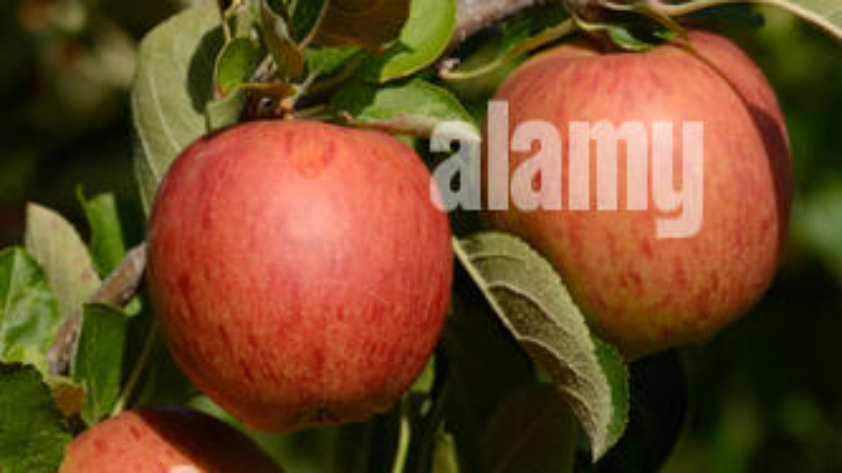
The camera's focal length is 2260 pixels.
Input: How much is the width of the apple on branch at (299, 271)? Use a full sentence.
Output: Edge to edge, the apple on branch at (299, 271) spans 7.6 cm.
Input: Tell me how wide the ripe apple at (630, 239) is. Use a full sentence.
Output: The real-world width of the ripe apple at (630, 239) is close to 7.5 cm.
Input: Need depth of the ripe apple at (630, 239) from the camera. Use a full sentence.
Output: The ripe apple at (630, 239) appears at a camera distance of 56.7 cm.
